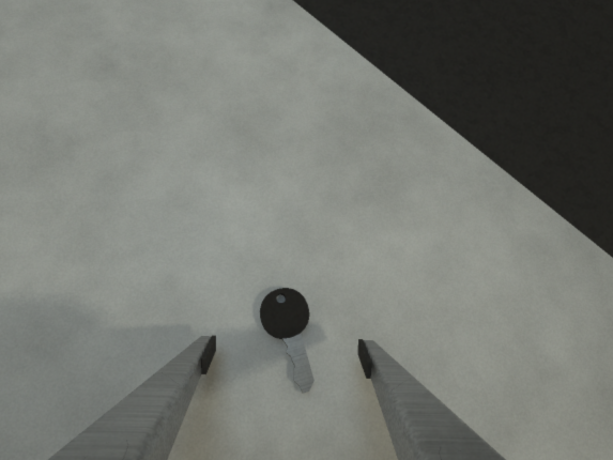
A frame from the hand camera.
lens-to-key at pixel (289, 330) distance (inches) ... 6
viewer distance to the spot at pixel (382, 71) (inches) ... 9
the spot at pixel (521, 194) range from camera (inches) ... 8
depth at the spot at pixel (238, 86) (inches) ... 8
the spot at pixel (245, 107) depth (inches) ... 7
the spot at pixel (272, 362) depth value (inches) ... 6
